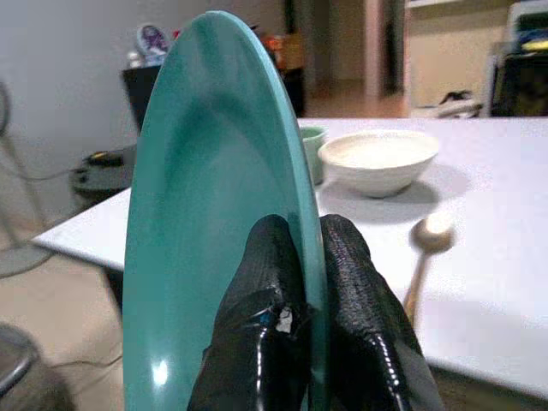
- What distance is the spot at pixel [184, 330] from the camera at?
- Its depth is about 187 millimeters.
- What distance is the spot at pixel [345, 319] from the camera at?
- Estimated at 60 millimeters.
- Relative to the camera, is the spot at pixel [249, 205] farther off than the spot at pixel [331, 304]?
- Yes
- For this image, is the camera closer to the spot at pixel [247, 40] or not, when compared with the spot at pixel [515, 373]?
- Yes
